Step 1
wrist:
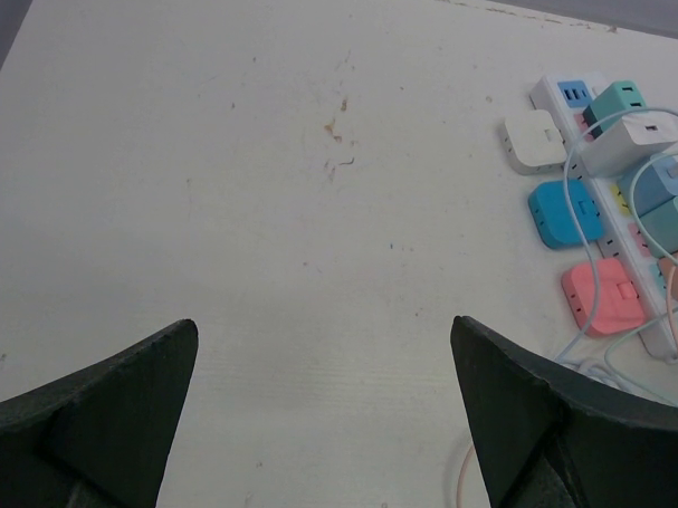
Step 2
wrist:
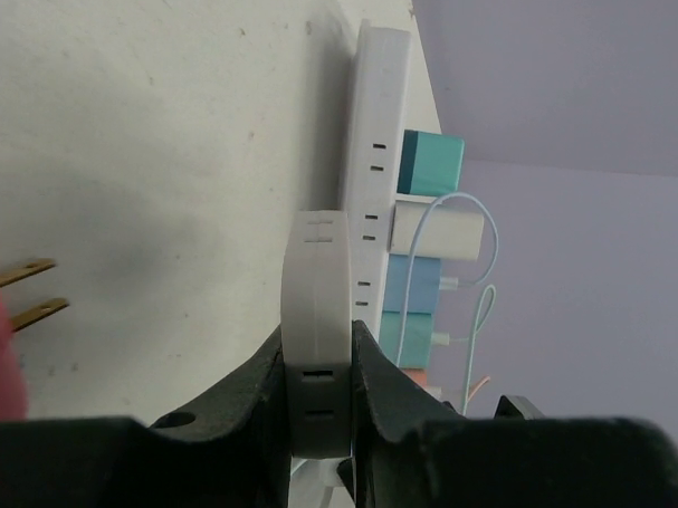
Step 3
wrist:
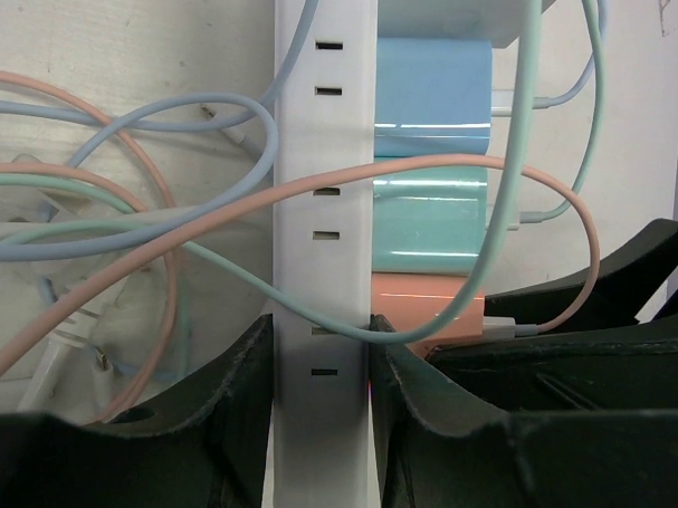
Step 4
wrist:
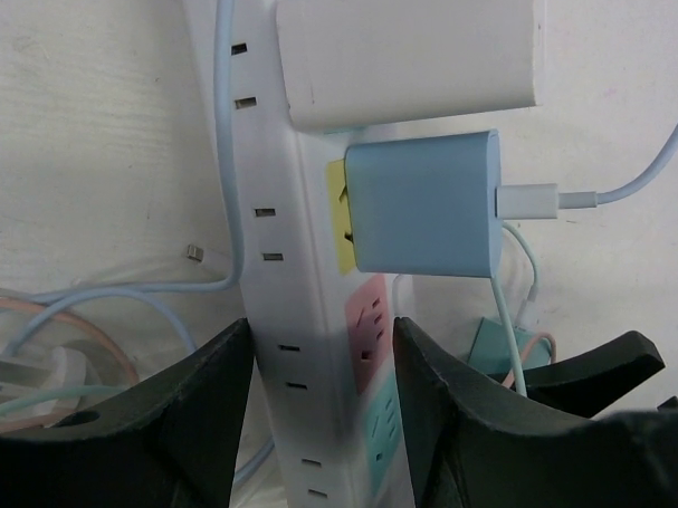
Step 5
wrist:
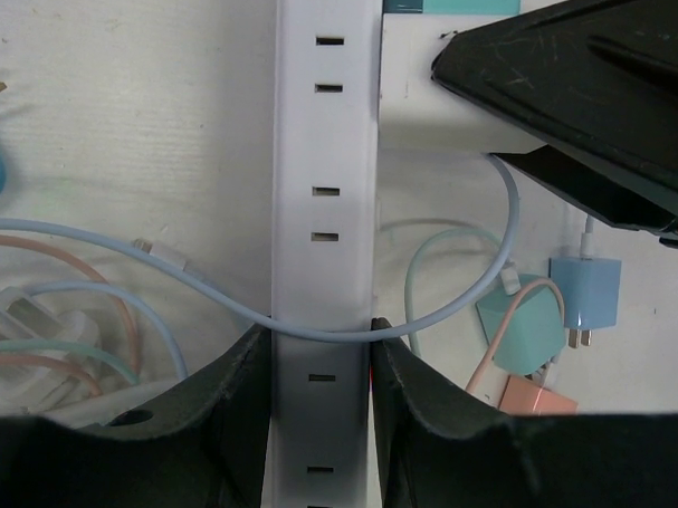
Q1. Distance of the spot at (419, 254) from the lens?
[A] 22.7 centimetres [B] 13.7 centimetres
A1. A

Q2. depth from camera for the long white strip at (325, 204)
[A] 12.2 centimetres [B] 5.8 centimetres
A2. A

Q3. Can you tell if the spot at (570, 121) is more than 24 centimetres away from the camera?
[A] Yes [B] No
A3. B

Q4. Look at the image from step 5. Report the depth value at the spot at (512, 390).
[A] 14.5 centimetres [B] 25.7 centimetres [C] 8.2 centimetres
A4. B

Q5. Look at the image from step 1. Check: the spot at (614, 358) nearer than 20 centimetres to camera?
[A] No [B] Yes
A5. A

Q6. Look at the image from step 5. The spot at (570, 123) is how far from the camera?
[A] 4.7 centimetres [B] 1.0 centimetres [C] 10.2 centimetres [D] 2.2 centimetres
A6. C

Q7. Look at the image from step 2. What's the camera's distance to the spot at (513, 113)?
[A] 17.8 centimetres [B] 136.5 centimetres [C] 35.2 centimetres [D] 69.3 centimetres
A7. D

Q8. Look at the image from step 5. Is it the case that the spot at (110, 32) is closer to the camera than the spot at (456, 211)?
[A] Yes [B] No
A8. A

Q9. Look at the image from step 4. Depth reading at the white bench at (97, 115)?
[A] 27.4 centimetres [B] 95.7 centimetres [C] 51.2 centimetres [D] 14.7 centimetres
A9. D

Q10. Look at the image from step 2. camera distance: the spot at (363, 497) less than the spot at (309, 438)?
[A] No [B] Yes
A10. B

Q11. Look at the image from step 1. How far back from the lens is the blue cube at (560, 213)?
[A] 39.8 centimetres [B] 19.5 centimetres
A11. A

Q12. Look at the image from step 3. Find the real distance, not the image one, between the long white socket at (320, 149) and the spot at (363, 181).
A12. 1.6 centimetres

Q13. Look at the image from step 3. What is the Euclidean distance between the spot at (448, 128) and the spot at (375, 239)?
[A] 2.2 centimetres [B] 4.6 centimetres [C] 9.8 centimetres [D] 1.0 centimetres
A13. B

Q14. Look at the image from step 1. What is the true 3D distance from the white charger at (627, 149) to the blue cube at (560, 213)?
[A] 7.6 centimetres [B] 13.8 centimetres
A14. A

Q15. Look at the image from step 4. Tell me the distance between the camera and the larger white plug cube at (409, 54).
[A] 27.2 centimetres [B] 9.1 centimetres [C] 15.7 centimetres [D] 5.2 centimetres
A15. B

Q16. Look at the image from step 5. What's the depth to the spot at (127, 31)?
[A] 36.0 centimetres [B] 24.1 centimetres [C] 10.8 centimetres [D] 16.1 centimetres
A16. D

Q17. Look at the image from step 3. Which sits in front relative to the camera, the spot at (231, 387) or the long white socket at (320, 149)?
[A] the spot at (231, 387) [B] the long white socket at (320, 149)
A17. A

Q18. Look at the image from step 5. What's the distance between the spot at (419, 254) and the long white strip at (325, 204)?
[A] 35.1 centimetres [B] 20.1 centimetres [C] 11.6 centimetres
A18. C

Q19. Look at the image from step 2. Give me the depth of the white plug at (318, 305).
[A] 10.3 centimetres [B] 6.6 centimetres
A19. A

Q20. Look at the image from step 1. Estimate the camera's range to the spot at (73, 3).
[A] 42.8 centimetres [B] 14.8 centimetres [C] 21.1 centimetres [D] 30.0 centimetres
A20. A

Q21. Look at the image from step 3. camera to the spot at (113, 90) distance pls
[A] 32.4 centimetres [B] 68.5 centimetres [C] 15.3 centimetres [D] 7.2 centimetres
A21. C

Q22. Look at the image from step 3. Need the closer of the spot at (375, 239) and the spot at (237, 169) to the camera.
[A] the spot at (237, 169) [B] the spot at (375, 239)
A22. B

